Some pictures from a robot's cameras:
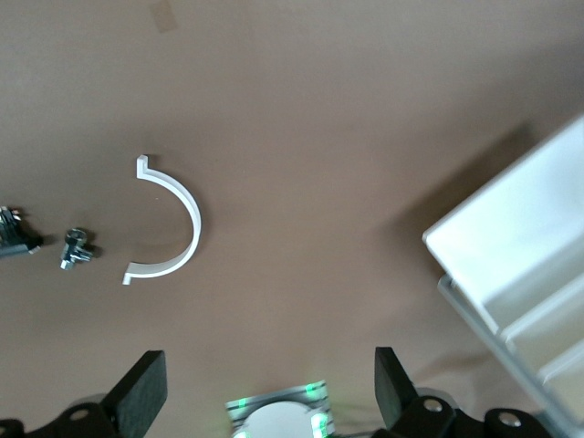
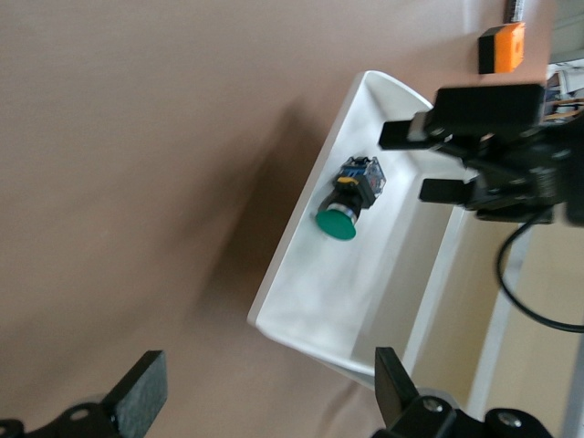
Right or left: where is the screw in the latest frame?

Right

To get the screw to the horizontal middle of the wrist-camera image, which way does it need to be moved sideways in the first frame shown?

Right

